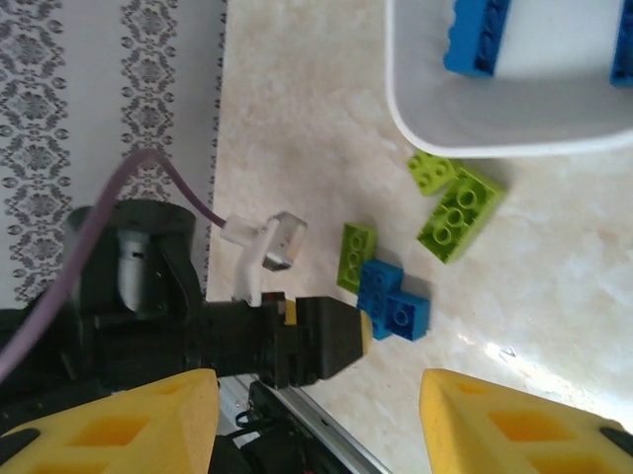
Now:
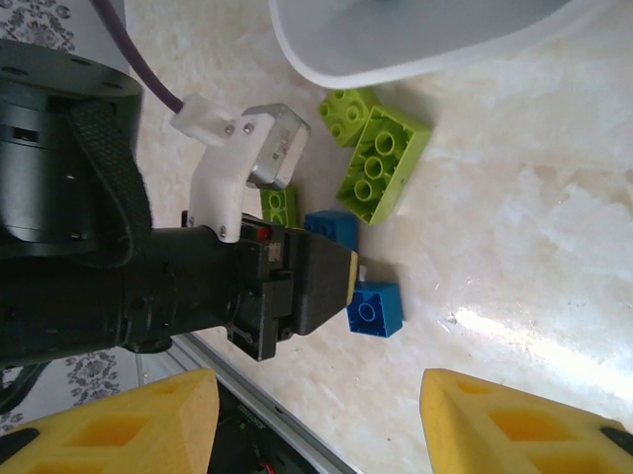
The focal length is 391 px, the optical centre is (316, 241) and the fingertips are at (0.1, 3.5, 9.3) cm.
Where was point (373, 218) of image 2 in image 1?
[449, 259]
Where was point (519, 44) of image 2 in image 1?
[589, 144]
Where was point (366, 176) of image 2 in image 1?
[446, 223]
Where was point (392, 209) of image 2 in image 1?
[464, 253]
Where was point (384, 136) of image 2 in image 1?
[466, 192]
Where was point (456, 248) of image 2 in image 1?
[520, 291]
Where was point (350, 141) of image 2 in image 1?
[434, 193]
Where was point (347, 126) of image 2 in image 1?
[433, 180]
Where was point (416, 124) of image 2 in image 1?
[496, 186]
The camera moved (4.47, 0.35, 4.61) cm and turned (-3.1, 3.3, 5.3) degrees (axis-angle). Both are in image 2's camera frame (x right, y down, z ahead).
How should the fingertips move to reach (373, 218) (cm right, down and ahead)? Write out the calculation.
Same point in image 1: (449, 259)
Lens distortion: small
Without the rotation = (449, 259) rotated by (3.1, -3.3, -5.3) degrees = (424, 227)
Parallax in x = 424 - 373 = 51 px
Pixels from centre = 424 - 316 = 108 px
Depth = (focal length * move right - pixels from centre * move ahead) / parallax = (391 * 4.47 - 108 * 4.61) / 51 = (1747.77 - 497.88) / 51 = 1249.89 / 51 = 24.5 cm
Right of the camera = (x - centre x) * depth / focal length = (373 - 316) * 24.5 / 391 = 3.6 cm
Down from the camera = (y - centre y) * depth / focal length = (218 - 241) * 24.5 / 391 = -1.4 cm
Offset = (right, down, depth) - fingertips = (3.6, -1.4, 24.5) - (0.1, 3.5, 9.3) = (3.5, -4.9, 15.2) cm
Between the fingers? no
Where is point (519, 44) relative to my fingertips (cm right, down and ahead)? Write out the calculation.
Same point in image 1: (589, 144)
Lens distortion: small
Without the rotation = (589, 144) rotated by (3.1, -3.3, -5.3) degrees = (550, 102)
Parallax in y = 102 - 44 = 58 px
Pixels from centre = 102 - 241 = -139 px
Depth = (focal length * move down - pixels from centre * move ahead) / parallax = (391 * 0.35 - (-139) * 4.61) / 58 = (136.85 - (-640.79)) / 58 = 777.64 / 58 = 13.4 cm
Right of the camera ~ 7.1 cm
Down from the camera ~ -6.8 cm
Offset = (right, down, depth) - fingertips = (7.1, -6.8, 13.4) - (0.1, 3.5, 9.3) = (7.0, -10.3, 4.1) cm
Between the fingers? no
